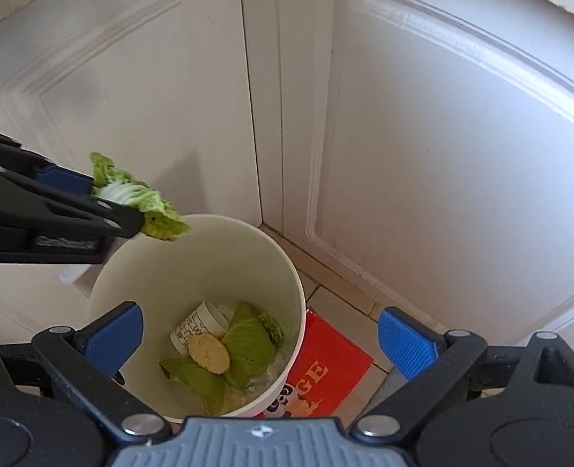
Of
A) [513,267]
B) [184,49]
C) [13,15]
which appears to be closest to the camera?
[13,15]

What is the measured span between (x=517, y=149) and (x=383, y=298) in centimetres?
47.9

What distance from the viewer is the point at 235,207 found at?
0.749 metres

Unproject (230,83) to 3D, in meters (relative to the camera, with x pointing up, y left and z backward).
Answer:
(0.210, 0.078, -0.528)

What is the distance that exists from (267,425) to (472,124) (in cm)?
39.0

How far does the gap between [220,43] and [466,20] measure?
0.306m

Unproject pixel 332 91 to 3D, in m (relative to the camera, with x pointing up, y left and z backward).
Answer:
(0.175, -0.058, -0.473)

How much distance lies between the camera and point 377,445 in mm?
55

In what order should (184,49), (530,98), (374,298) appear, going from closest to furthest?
1. (530,98)
2. (184,49)
3. (374,298)

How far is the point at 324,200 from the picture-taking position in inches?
26.56

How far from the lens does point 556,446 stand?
0.148 ft

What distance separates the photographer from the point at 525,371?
7.1cm

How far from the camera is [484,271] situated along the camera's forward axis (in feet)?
1.669

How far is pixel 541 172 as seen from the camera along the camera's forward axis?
13.47 inches

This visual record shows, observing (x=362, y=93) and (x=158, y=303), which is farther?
(x=158, y=303)

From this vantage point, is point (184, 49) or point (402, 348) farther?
point (184, 49)

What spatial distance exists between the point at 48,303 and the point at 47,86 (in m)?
0.290

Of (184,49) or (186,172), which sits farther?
(186,172)

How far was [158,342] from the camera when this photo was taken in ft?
1.928

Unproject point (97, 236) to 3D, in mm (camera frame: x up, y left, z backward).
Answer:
(-2, 77, -150)

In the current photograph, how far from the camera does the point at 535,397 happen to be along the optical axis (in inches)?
2.34

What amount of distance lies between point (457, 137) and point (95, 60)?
0.378 metres

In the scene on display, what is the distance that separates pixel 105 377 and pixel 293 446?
4.0cm
